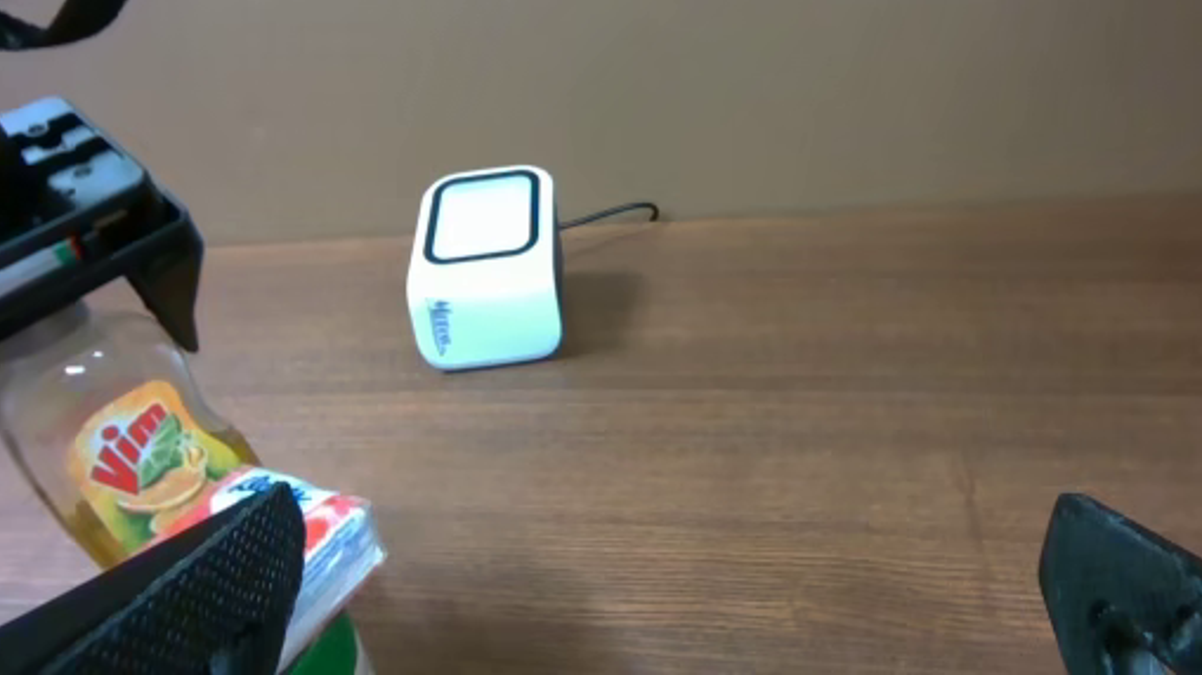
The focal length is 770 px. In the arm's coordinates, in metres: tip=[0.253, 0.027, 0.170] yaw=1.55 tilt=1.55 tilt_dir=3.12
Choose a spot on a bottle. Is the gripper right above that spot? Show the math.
Bottle: at (121, 442)
Going straight down, the gripper lands: below the image
Gap right in the image ~ -0.212 m
Gap up in the image ~ 0.146 m
Image right, in the arm's axes = (cos(yaw), sin(yaw)) = (cos(1.55), sin(1.55)) = (0.021, 1.000)
Image up, in the arm's axes = (-sin(yaw), cos(yaw)) = (-1.000, 0.021)
Move = gap right * image right + gap up * image up = -0.212 * (0.021, 1.000) + 0.146 * (-1.000, 0.021) = (-0.150, -0.209) m
Target = tip + move = (0.253, 0.027) + (-0.150, -0.209) = (0.103, -0.182) m
Distance to move = sqrt((-0.150)**2 + (-0.209)**2) = 0.257 m
Lined up (within 0.02 m)? 0.257 >= 0.02, so no
